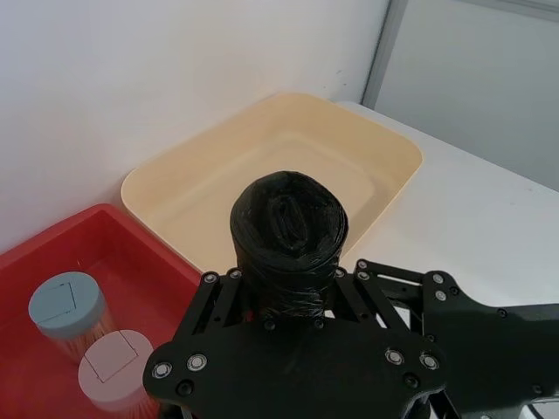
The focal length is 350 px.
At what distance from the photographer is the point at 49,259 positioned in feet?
1.100

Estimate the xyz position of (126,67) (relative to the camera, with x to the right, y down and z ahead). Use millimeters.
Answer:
(-148, -139, 332)

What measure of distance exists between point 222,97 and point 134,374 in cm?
35.6

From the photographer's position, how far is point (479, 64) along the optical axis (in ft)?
2.315

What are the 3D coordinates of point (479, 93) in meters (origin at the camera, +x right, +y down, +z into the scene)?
(0.434, -0.252, 0.734)

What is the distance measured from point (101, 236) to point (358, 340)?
13.39 inches

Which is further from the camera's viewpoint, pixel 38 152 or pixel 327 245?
pixel 38 152

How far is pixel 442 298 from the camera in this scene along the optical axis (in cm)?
16.2

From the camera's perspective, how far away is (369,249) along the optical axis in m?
0.471

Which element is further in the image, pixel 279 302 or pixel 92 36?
pixel 92 36

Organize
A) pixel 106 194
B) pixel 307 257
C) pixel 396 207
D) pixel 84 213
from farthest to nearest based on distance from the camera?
pixel 396 207 → pixel 106 194 → pixel 84 213 → pixel 307 257

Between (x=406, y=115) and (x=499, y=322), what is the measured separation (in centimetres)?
78.1

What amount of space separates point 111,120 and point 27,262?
0.158 meters

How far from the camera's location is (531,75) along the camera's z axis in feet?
2.194

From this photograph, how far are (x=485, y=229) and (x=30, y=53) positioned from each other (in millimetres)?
590

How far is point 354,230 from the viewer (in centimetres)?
48.7

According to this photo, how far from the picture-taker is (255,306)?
0.149m

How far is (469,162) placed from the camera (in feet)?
2.106

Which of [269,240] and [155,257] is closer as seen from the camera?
[269,240]

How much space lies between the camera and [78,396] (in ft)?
0.972

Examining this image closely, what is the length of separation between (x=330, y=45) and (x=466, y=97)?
347 millimetres

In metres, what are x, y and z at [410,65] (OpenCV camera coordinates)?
(0.303, -0.332, 0.782)

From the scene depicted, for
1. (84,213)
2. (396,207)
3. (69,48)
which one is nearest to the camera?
(69,48)
